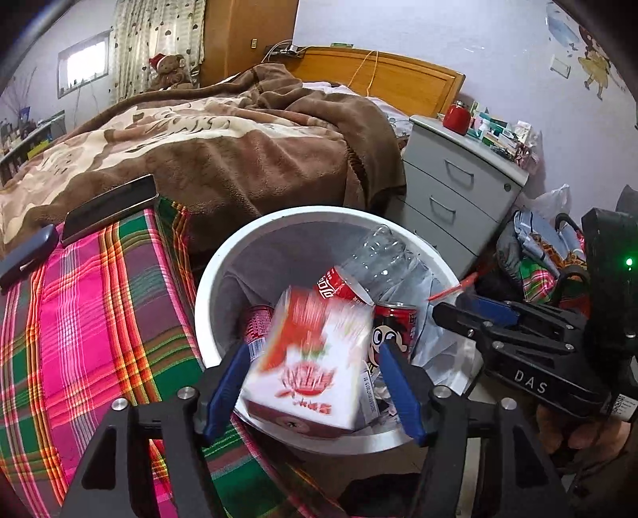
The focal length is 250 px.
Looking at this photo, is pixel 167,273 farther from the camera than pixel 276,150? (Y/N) N
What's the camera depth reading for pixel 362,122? 58.5 centimetres or so.
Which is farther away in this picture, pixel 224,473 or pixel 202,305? It's pixel 202,305.
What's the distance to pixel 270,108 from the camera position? Depth: 77.3 centimetres.
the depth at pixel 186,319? 17.1 centimetres, roughly.
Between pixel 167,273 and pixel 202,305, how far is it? Around 6.2 centimetres.
